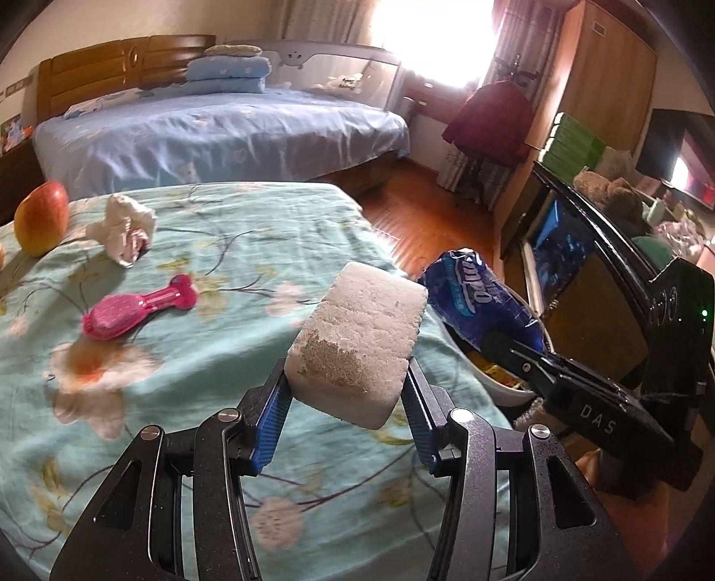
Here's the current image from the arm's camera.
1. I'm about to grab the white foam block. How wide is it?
Approximately 4.5 cm
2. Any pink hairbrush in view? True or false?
True
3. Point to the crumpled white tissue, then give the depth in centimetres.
<125, 228>, 19.5 cm
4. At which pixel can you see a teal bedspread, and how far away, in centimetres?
<179, 402>, 14.3 cm
